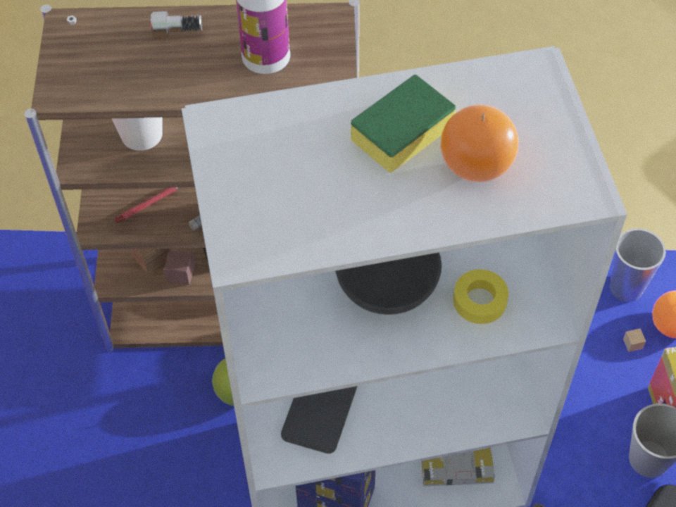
[request] What's the as-the-crow-flies distance from the cube at (634, 340) to the bolt at (173, 24)? Measure in feet.
[reply] approximately 2.9 ft
[request] is the cube at (634, 340) behind the bolt at (173, 24) depth-wise
[reply] yes
[request] Measure the spot at pixel (673, 444) to the pen at (144, 204), straight line. Measure in feet.
[reply] approximately 2.7 ft
